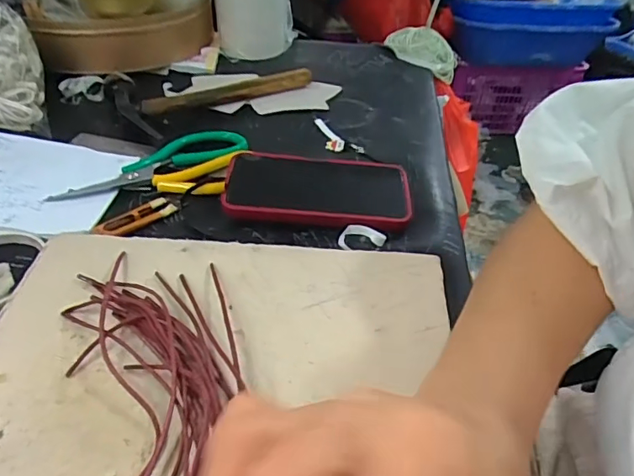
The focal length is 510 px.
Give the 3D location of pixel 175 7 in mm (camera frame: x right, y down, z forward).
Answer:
(-187, -305, 675)

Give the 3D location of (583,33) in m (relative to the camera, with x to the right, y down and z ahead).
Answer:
(1.054, -0.811, 2.025)

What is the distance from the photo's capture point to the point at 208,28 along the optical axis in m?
0.688

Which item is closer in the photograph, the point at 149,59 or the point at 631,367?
the point at 631,367

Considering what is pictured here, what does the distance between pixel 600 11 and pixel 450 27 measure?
2.070ft

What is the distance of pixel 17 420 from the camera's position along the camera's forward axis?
28.4 centimetres

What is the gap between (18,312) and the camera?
1.113 feet

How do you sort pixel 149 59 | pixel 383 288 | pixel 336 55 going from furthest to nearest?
pixel 336 55 > pixel 149 59 > pixel 383 288

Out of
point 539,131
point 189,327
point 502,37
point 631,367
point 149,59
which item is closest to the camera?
point 631,367

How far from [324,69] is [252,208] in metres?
0.364

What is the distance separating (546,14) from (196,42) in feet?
5.693

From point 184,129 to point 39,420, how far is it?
37.8 cm

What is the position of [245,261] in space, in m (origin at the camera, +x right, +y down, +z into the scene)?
(-0.053, 0.017, 0.380)

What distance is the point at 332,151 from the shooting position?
0.552 metres

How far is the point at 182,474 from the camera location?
0.254 m

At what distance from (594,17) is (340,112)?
1869 mm

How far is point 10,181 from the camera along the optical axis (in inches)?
18.60

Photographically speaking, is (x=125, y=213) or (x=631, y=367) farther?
(x=125, y=213)

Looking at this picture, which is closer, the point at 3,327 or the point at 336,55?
the point at 3,327

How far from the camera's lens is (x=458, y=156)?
2.698ft

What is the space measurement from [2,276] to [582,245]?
402mm

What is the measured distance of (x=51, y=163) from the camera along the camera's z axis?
1.646 feet

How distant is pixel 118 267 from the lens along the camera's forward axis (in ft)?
1.196
